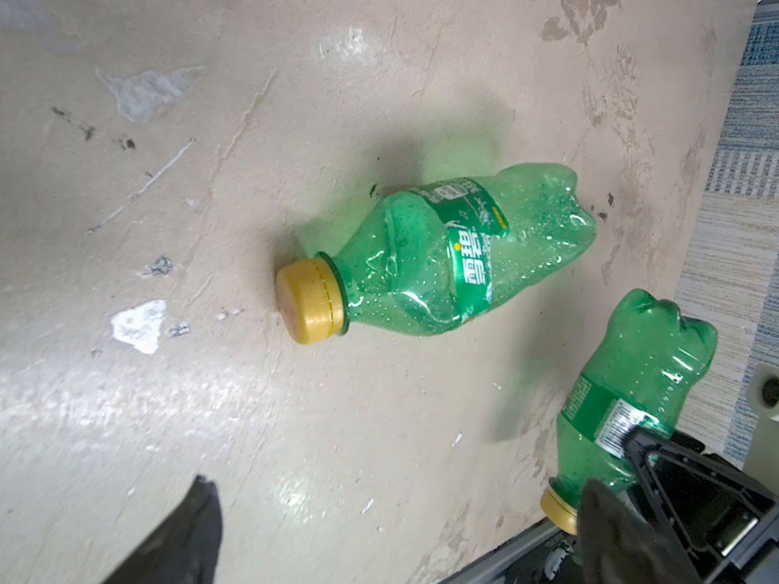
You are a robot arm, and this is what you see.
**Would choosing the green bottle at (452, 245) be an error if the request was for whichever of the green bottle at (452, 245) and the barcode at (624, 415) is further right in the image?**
yes

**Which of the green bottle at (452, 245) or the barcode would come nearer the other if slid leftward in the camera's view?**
the barcode

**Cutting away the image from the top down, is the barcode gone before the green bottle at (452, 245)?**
no

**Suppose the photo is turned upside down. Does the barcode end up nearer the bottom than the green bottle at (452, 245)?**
no

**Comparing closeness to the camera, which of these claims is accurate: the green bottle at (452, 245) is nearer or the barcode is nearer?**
the green bottle is nearer

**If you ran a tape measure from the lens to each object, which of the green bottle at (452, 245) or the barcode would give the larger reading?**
the barcode

